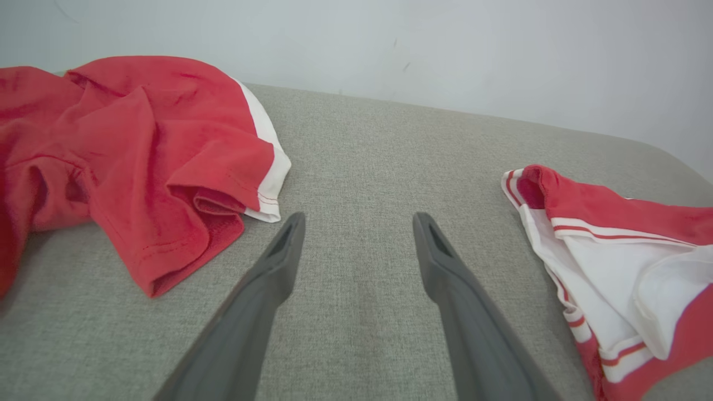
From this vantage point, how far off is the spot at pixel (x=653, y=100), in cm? 57.9 cm
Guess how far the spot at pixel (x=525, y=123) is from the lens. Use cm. 40.1 cm
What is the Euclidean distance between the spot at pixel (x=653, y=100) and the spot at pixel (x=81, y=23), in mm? 1143 mm
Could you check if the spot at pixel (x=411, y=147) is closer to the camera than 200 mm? no
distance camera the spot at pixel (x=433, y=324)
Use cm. 15.4 cm
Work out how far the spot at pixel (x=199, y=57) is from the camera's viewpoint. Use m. 0.466 m
